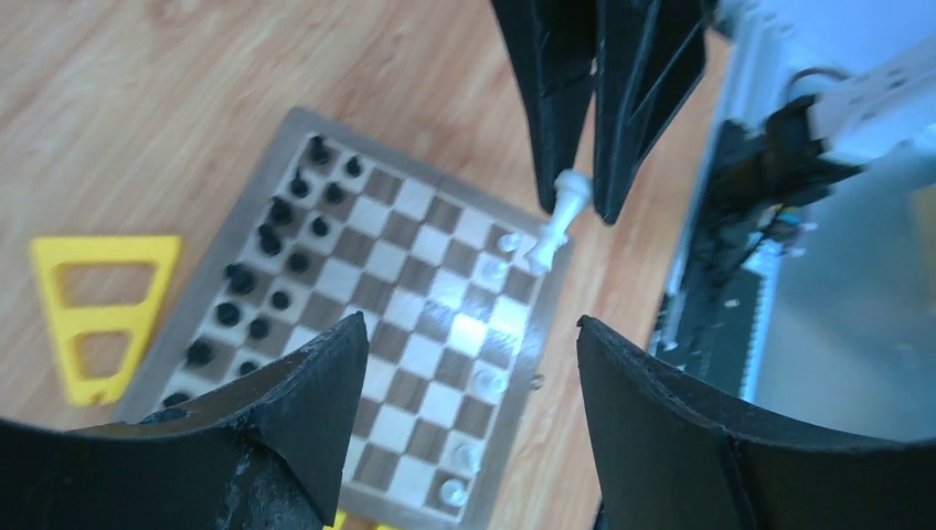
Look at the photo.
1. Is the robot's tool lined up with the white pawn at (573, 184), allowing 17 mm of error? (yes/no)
no
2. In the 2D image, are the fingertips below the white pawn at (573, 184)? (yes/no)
yes
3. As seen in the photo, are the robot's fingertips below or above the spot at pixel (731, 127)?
below
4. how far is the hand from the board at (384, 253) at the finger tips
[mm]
about 271 mm
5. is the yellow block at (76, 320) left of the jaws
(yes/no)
yes
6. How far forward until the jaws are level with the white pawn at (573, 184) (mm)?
about 60 mm
